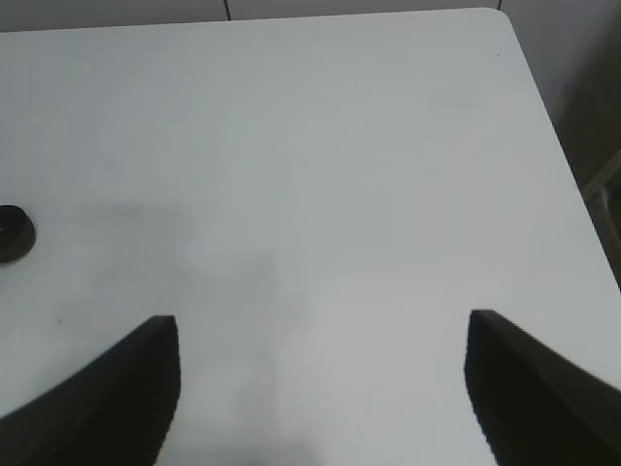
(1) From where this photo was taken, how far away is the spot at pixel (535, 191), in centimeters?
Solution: 41.8cm.
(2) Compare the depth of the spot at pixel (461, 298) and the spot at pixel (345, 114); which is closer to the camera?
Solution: The spot at pixel (461, 298).
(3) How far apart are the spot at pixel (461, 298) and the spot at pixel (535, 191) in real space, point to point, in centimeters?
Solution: 12.3cm.
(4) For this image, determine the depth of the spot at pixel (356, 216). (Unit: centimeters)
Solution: 41.4cm.
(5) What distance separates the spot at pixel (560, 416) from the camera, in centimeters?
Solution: 7.5cm.
